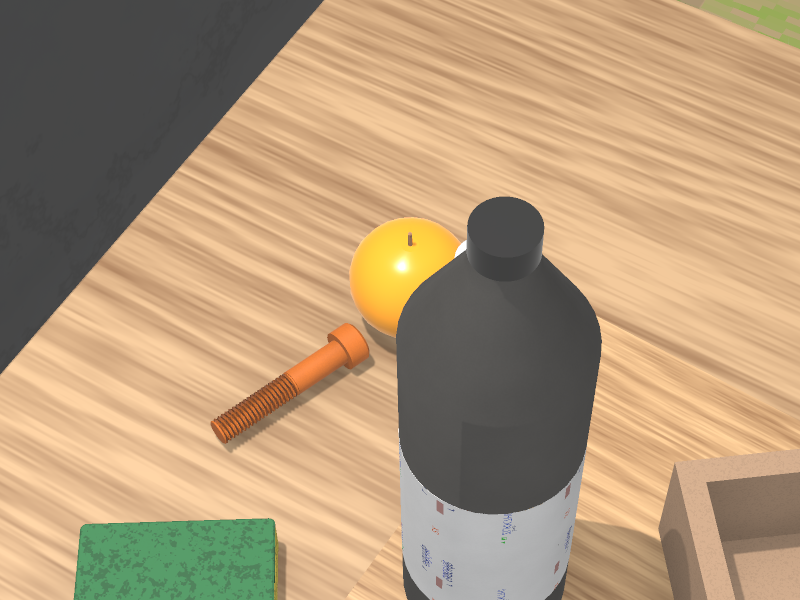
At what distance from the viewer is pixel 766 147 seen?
42.06 inches

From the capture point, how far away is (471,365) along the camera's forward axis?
2.198ft

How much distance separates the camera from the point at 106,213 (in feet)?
3.573

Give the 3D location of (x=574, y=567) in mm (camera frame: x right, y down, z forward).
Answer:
(95, 146, 898)

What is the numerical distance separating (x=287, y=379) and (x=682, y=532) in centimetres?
24.4

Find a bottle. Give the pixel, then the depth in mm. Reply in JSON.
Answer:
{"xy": [493, 415], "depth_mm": 678}

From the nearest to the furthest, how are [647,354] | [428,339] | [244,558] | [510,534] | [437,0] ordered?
[428,339] → [510,534] → [244,558] → [647,354] → [437,0]

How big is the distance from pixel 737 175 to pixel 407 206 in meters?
0.212

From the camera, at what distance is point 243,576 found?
871 mm

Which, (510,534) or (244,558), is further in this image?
(244,558)

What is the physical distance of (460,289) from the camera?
0.663m

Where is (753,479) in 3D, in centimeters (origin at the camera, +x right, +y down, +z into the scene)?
(18.1, 9.2, 84.6)

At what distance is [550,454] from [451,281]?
96mm

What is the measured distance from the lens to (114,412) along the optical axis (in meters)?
0.961

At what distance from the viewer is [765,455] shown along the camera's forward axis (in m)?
0.851

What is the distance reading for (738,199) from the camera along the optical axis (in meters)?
1.044

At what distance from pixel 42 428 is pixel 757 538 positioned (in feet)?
1.345

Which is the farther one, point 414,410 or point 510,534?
point 510,534
